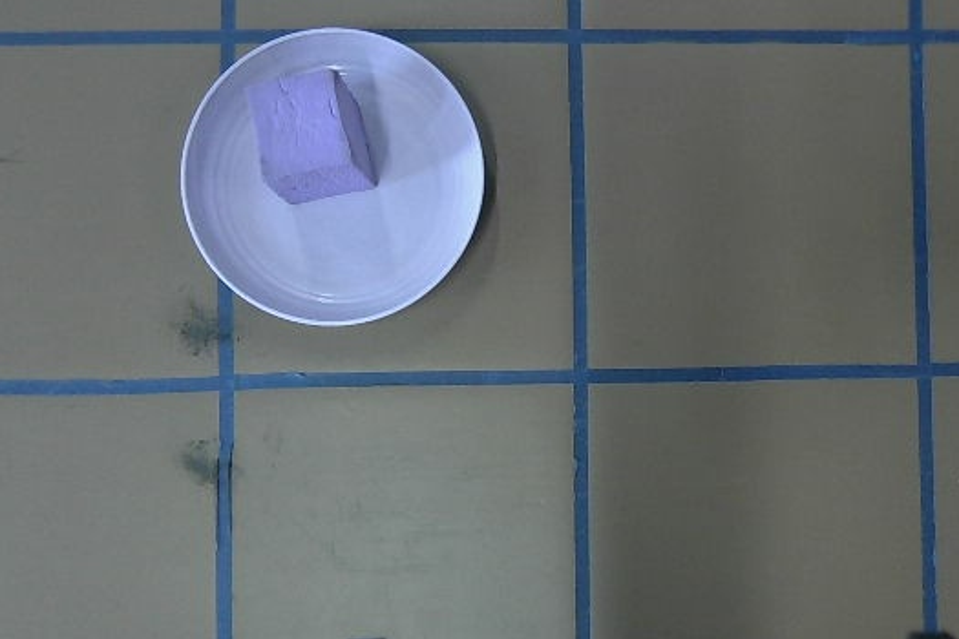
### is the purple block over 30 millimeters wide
Yes

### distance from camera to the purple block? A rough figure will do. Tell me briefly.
I'd estimate 521 millimeters.

